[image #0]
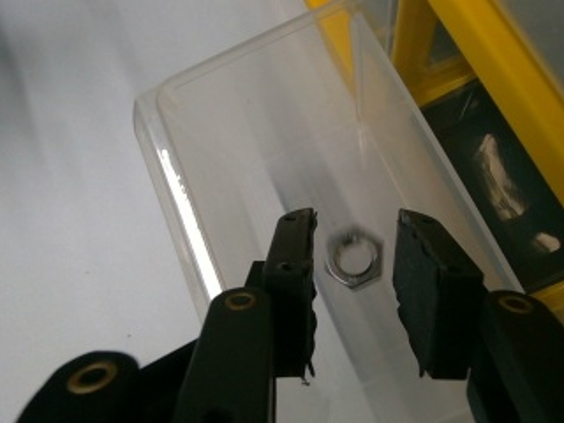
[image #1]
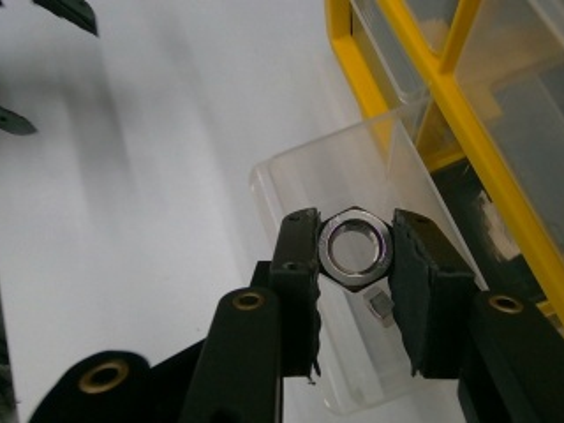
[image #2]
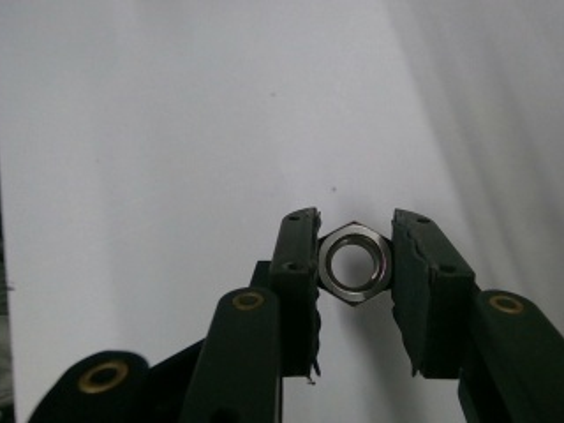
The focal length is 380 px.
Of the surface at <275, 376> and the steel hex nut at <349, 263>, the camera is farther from the steel hex nut at <349, 263>.
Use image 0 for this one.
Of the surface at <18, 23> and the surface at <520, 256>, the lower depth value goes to the surface at <520, 256>.
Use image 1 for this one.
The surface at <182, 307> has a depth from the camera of 0.279 m.
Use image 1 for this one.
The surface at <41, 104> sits 0.361 m from the camera.
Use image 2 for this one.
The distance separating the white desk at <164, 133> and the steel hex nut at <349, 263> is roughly 0.091 m.
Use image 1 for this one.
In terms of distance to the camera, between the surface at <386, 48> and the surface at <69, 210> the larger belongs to the surface at <69, 210>.
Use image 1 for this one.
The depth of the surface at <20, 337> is 0.292 m.
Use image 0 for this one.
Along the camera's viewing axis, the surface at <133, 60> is 0.260 m out.
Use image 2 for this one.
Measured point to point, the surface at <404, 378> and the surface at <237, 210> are 0.078 m apart.
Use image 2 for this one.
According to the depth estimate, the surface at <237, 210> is 0.141 m from the camera.
